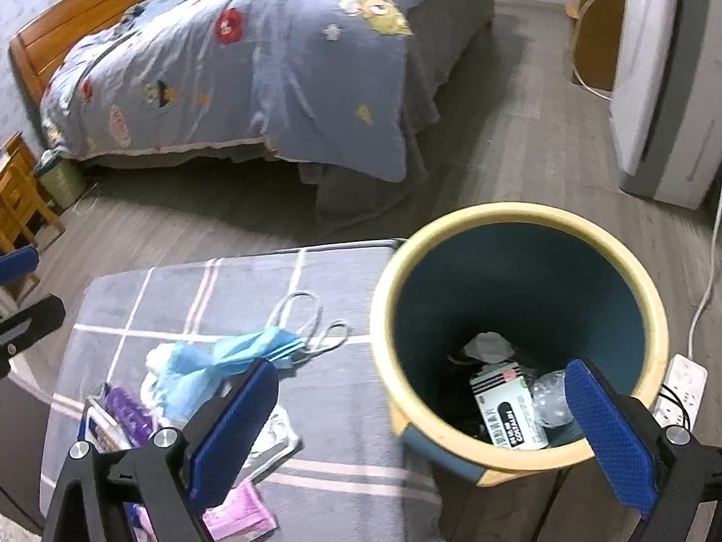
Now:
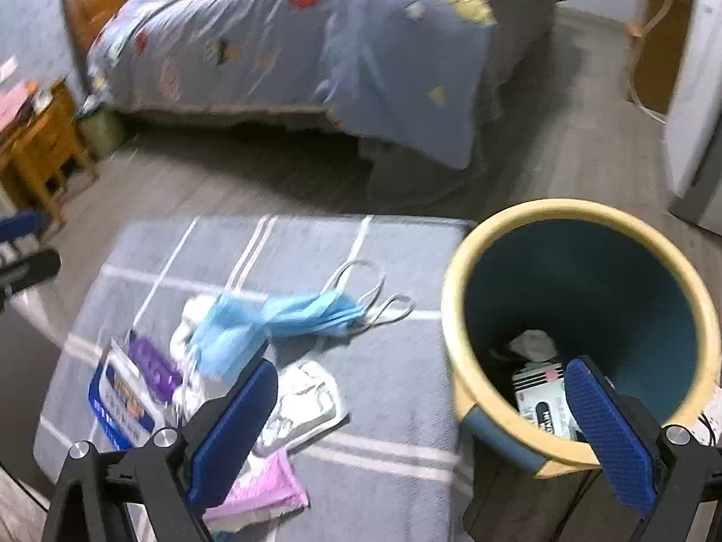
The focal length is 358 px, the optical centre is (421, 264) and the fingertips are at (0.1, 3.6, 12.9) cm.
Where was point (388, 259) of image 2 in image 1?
[324, 288]
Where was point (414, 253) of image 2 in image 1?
[347, 279]
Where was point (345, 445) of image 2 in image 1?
[301, 469]
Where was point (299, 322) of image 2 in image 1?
[246, 361]
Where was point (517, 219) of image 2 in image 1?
[445, 230]
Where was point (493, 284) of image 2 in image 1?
[433, 295]
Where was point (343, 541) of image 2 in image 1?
out of view
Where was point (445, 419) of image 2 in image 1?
[387, 438]
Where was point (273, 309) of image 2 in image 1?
[222, 351]
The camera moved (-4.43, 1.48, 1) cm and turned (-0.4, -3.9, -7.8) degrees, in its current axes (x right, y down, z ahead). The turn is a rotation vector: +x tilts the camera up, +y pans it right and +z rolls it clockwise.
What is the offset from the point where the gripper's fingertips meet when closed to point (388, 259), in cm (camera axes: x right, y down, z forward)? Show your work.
In image 1: (324, 288)
Lens distortion: too large to triangulate
Depth by eye: about 35.3 cm
Right of the camera = (x - centre x) * depth / focal length = (388 - 421) * 35.3 / 358 = -3.3 cm
Down from the camera = (y - centre y) * depth / focal length = (259 - 264) * 35.3 / 358 = -0.5 cm
Offset = (right, down, depth) - fingertips = (-3.3, -0.5, 35.3) - (0.1, 3.6, 12.9) = (-3.4, -4.1, 22.4) cm
Between the fingers? no
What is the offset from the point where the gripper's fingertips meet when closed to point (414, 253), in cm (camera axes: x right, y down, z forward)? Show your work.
In image 1: (347, 279)
Lens distortion: small
With the camera's turn undone = (347, 279) rotated by (0.4, 3.9, 7.8) degrees = (371, 268)
Disparity in x = 371 - 414 = -43 px
Pixels from centre = 371 - 421 = -50 px
Depth = (focal length * move right - pixels from centre * move ahead) / disparity = (358 * (-4.43) - (-50) * 1) / (-43) = (-1585.94 - (-50)) / (-43) = -1535.94 / (-43) = 35.7 cm
Right of the camera = (x - centre x) * depth / focal length = (414 - 421) * 35.7 / 358 = -0.7 cm
Down from the camera = (y - centre y) * depth / focal length = (253 - 264) * 35.7 / 358 = -1.1 cm
Offset = (right, down, depth) - fingertips = (-0.7, -1.1, 35.7) - (0.1, 3.6, 12.9) = (-0.8, -4.7, 22.8) cm
Between the fingers? no
